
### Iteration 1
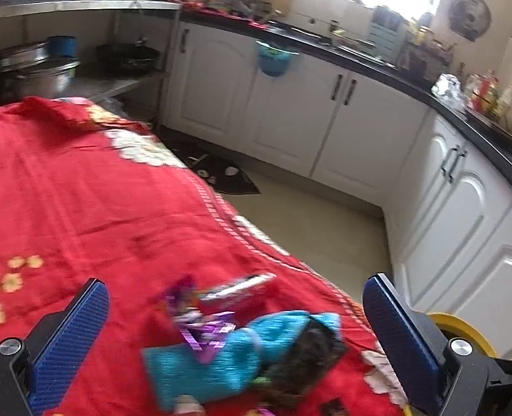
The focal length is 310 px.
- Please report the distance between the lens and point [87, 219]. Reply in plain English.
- 31.3 cm.
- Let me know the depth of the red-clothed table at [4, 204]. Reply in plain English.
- 28.1 cm.
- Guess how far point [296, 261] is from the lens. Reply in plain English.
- About 39.1 cm from the camera.

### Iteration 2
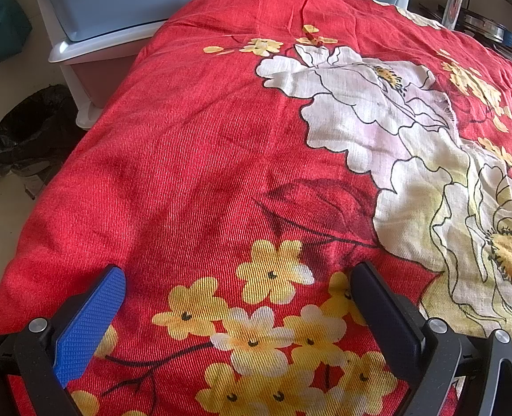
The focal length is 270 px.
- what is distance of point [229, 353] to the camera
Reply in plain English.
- It's about 8.3 cm away.
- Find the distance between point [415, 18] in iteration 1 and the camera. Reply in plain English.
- Somewhere near 146.9 cm.

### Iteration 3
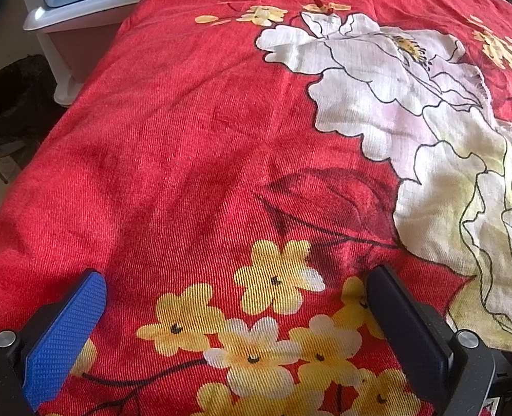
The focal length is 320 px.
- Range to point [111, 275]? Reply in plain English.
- Maybe 8.7 cm.
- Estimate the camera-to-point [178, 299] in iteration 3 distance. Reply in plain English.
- Its depth is about 8.5 cm.
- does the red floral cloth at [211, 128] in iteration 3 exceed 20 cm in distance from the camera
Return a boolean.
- False
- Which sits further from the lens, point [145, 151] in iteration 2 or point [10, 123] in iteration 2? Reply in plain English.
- Farther: point [10, 123] in iteration 2
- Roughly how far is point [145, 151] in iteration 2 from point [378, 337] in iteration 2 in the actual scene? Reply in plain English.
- About 11.6 cm apart.
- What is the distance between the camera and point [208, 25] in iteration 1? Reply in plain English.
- It's 127.7 cm away.
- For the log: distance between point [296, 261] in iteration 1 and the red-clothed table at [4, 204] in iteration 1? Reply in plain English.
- It's about 37.0 cm.
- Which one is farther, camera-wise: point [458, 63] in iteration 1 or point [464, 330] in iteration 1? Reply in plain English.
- Point [458, 63] in iteration 1 is farther.
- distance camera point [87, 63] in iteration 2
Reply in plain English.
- 34.6 cm or so.
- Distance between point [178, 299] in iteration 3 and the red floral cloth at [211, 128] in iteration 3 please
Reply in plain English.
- My estimate is 5.6 cm.
